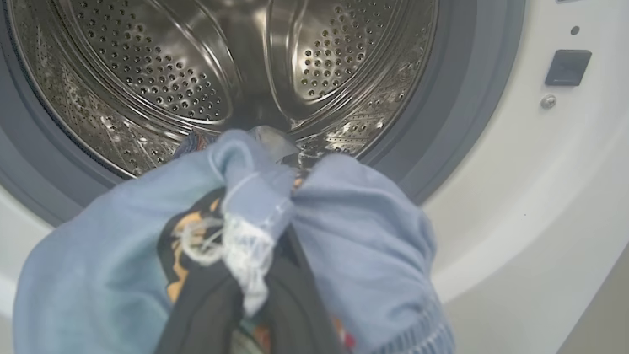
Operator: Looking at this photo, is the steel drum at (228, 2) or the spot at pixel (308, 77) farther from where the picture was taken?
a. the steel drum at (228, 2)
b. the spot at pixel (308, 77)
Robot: b
